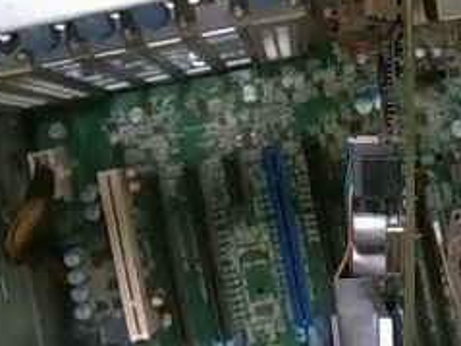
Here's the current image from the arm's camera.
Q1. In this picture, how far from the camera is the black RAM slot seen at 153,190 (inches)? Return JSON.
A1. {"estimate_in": 15.1}

